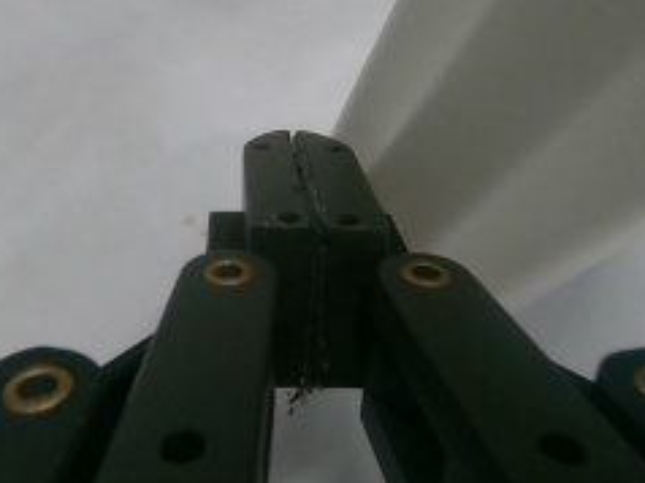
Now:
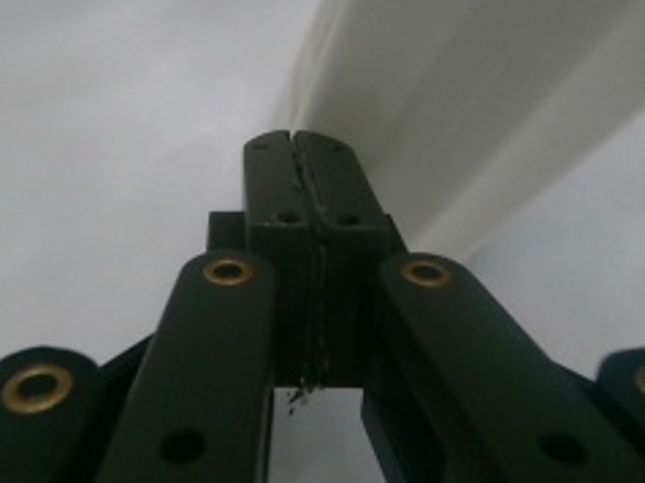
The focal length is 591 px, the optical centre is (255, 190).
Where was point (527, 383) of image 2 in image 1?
on the gripper
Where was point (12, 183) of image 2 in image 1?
[271, 115]
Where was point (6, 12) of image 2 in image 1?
out of view
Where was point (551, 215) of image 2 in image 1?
out of view
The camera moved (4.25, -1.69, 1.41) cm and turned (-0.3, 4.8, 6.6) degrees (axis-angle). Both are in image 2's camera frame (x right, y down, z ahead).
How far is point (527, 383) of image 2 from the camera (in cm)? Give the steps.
Match in image 1: it moves with the camera, so can't triangulate
Depth ≈ 5.7 cm
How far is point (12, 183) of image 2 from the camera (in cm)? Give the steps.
Match in image 1: (271, 115)
Lens distortion: small
Without the rotation = (271, 115) rotated by (0.3, -4.8, -6.6) degrees = (213, 113)
Parallax in x = 213 - 12 = 201 px
Pixels from centre = 213 - 255 = -42 px
Depth = (focal length · move right - pixels from centre · move ahead) / parallax = (591 · 4.25 - (-42) · 1.41) / 201 = (2511.75 - (-59.22)) / 201 = 2570.97 / 201 = 12.8 cm
